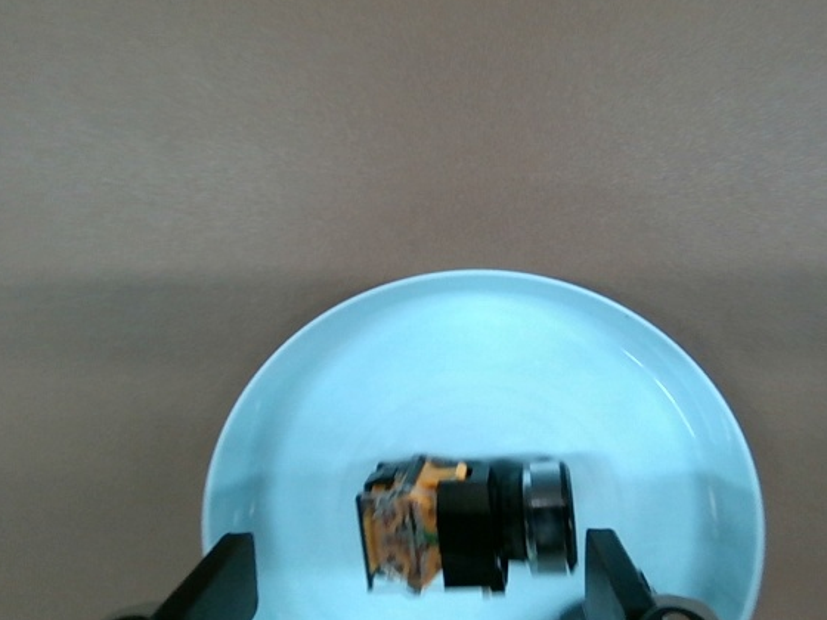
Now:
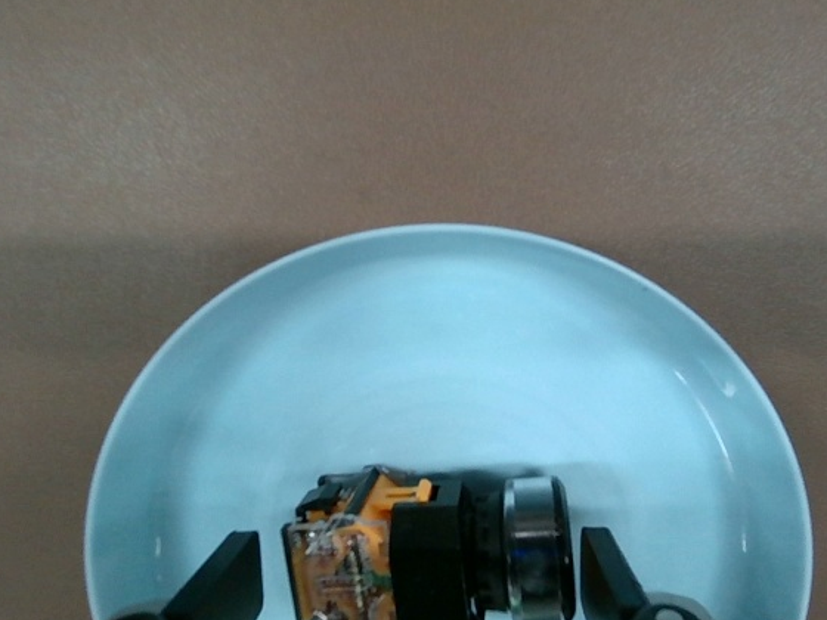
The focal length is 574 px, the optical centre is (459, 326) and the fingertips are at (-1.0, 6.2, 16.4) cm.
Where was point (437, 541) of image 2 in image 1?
[472, 508]
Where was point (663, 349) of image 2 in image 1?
[645, 363]
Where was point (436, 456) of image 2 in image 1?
[469, 446]
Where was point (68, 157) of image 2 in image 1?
[193, 218]
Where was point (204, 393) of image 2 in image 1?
[290, 399]
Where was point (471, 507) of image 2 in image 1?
[497, 484]
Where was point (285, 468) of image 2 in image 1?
[351, 456]
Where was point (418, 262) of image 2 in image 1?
[455, 297]
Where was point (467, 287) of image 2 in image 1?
[493, 315]
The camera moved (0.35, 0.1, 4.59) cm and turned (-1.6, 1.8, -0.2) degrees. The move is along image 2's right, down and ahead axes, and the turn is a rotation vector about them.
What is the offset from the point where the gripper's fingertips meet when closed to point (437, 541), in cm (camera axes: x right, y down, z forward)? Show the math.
In image 1: (472, 508)
Lens distortion: small
With the camera's turn undone = (472, 508) rotated by (1.6, -1.8, 0.2) degrees = (453, 490)
Disparity in y = 490 - 541 = -51 px
Pixels from centre = 490 - 326 = 164 px
Depth = (focal length * move down - pixels from centre * move ahead) / disparity = (574 * 0.1 - 164 * 4.59) / (-51) = (57.4 - 752.76) / (-51) = -695.36 / (-51) = 13.6 cm
Right of the camera = (x - centre x) * depth / focal length = (437 - 459) * 13.6 / 574 = -0.5 cm
Down from the camera = (y - centre y) * depth / focal length = (541 - 326) * 13.6 / 574 = 5.1 cm
Offset = (right, down, depth) - fingertips = (-0.5, 5.1, 13.6) - (-1.0, 6.2, 16.4) = (0.5, -1.1, -2.8) cm
Between the fingers? maybe
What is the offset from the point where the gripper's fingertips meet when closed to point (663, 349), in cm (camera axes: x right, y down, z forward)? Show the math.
In image 1: (645, 363)
Lens distortion: small
With the camera's turn undone = (645, 363) rotated by (1.6, -1.8, 0.2) degrees = (625, 347)
Disparity in x = 625 - 663 = -38 px
Pixels from centre = 625 - 459 = 166 px
Depth = (focal length * move right - pixels from centre * move ahead) / disparity = (574 * 0.35 - 166 * 4.59) / (-38) = (200.9 - 761.94) / (-38) = -561.04 / (-38) = 14.8 cm
Right of the camera = (x - centre x) * depth / focal length = (663 - 459) * 14.8 / 574 = 5.3 cm
Down from the camera = (y - centre y) * depth / focal length = (349 - 326) * 14.8 / 574 = 0.6 cm
Offset = (right, down, depth) - fingertips = (5.3, 0.6, 14.8) - (-1.0, 6.2, 16.4) = (6.3, -5.6, -1.6) cm
Between the fingers? no
